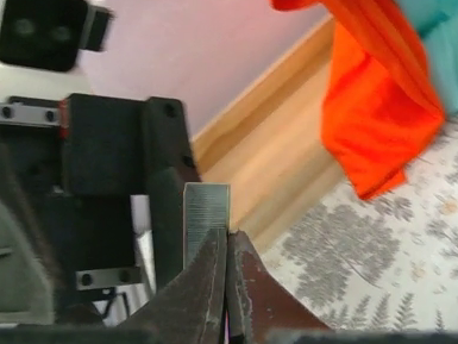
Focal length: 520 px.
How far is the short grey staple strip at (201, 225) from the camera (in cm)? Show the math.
Physical size ~ 1.2 cm
Edges: (183, 225), (227, 225)
Size in the image = 227 - 183 = 44 px
Depth = focal length * physical size / size in the image = 520 * 1.2 / 44 = 14.2 cm
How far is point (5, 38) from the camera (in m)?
0.241
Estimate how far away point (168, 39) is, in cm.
68.2
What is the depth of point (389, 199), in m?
0.486
